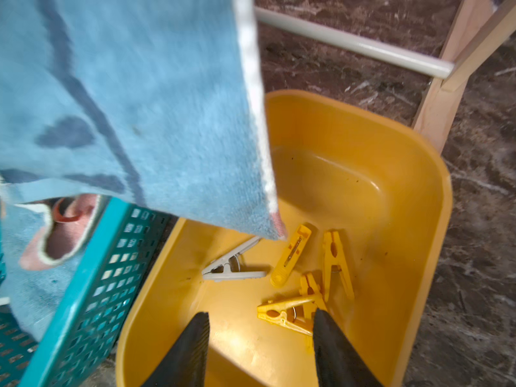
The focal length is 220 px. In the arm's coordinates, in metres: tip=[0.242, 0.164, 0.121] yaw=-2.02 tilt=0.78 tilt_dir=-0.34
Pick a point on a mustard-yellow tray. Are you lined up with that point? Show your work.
Mustard-yellow tray: at (370, 161)
Going straight down, the gripper lands at: (271, 299)
Offset right in the picture ~ 0.089 m
Offset up in the picture ~ 0.106 m
Picture right, in the arm's axes = (cos(yaw), sin(yaw)) = (cos(-2.02), sin(-2.02)) = (-0.434, -0.901)
Picture up, in the arm's axes = (-sin(yaw), cos(yaw)) = (0.901, -0.434)
Move = offset right * picture right + offset up * picture up = 0.089 * (-0.434, -0.901) + 0.106 * (0.901, -0.434) = (0.057, -0.126) m
New position = tip + move = (0.242, 0.164) + (0.057, -0.126) = (0.299, 0.038) m
Length of the move = sqrt(0.057**2 + (-0.126)**2) = 0.138 m
Lined up (within 0.02 m)? 0.138 >= 0.02, so no
